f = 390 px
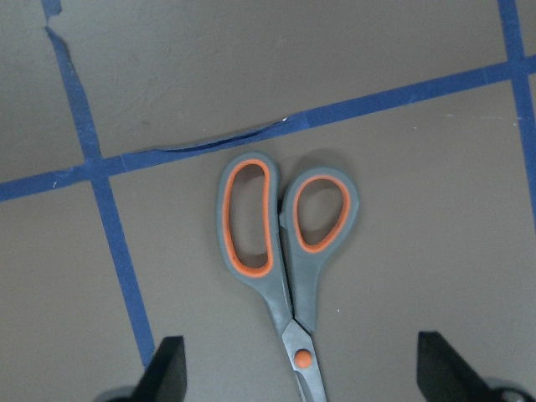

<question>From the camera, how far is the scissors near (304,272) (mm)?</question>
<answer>214 mm.</answer>
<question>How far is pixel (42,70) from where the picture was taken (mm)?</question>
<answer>208 mm.</answer>
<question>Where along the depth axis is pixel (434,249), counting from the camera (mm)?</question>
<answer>225 mm.</answer>
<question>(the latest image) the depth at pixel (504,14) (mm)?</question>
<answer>212 mm.</answer>
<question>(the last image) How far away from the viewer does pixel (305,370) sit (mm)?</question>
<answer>225 mm.</answer>
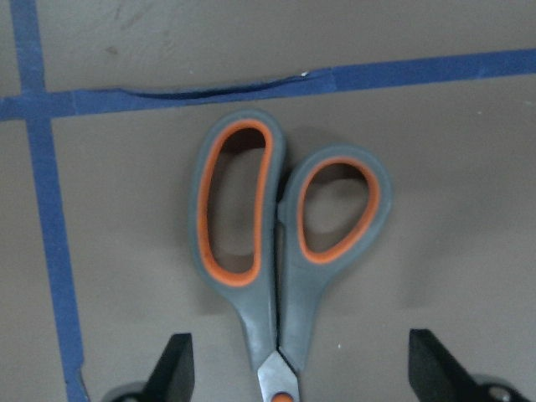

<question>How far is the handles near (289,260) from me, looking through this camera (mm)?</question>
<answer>153 mm.</answer>
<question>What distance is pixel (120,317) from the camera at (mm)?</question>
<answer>164 mm.</answer>
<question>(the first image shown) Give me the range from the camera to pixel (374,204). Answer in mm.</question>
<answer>221 mm.</answer>
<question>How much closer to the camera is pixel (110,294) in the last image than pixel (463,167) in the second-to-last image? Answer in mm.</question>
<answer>57 mm.</answer>
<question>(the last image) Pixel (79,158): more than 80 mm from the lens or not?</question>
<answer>Yes.</answer>
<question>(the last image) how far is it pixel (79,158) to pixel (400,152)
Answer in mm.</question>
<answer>131 mm.</answer>
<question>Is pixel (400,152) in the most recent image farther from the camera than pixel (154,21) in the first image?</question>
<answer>No.</answer>
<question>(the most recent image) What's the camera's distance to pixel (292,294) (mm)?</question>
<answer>155 mm.</answer>
